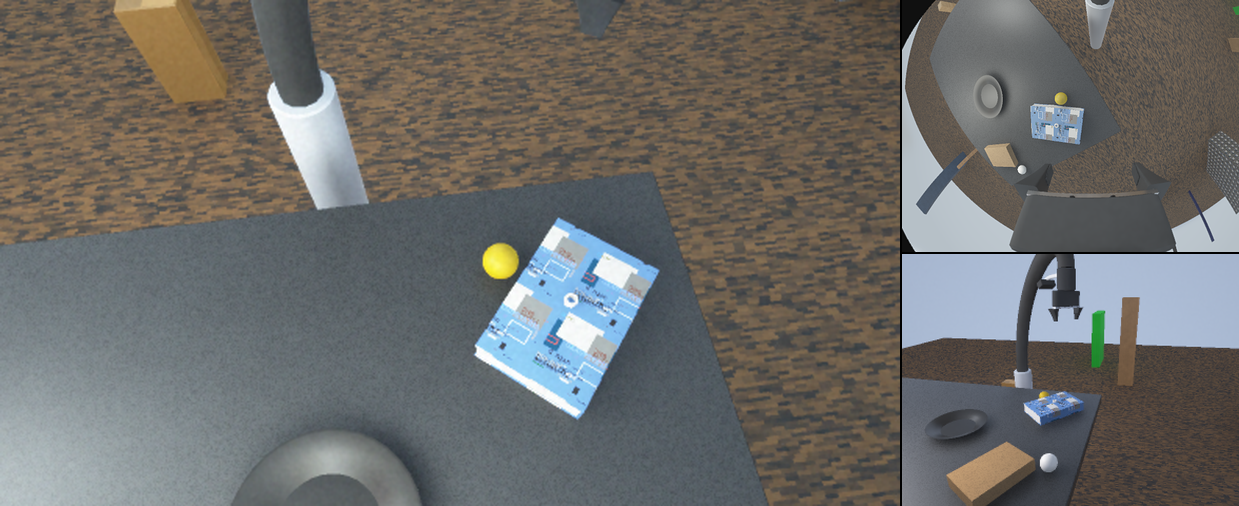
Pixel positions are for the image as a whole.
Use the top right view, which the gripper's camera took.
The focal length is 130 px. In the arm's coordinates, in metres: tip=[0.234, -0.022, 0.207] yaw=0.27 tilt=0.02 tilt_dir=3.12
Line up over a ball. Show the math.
Ball: at (1061, 98)
Spot straight below the gripper: (1093, 104)
Gap right in the picture ≈ -0.095 m
Gap up in the picture ≈ 0.034 m
Picture right, in the arm's axes = (cos(yaw), sin(yaw)) = (cos(0.27), sin(0.27)) = (0.964, 0.267)
Picture up, in the arm's axes = (-sin(yaw), cos(yaw)) = (-0.267, 0.964)
Move = gap right × picture right + gap up × picture up = -0.095 × (0.964, 0.267) + 0.034 × (-0.267, 0.964) = (-0.101, 0.007) m
New position = tip + move = (0.234, -0.022) + (-0.101, 0.007) = (0.133, -0.015) m
Distance to move = √((-0.101)² + 0.007²) = 0.101 m
Lined up before moving (within 0.02 m)? 0.101 ≥ 0.02, so no
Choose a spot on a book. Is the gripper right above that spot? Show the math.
Book: at (1058, 116)
Spot straight below the gripper: (1093, 104)
Gap right in the picture ≈ -0.112 m
Gap up in the picture ≈ -0.025 m
Picture right, in the arm's axes = (cos(yaw), sin(yaw)) = (cos(0.27), sin(0.27)) = (0.964, 0.267)
Picture up, in the arm's axes = (-sin(yaw), cos(yaw)) = (-0.267, 0.964)
Move = gap right × picture right + gap up × picture up = -0.112 × (0.964, 0.267) + (-0.025) × (-0.267, 0.964) = (-0.101, -0.054) m
New position = tip + move = (0.234, -0.022) + (-0.101, -0.054) = (0.133, -0.076) m
Distance to move = √((-0.101)² + (-0.054)²) = 0.115 m
Lined up (within 0.02 m)? 0.115 ≥ 0.02, so no
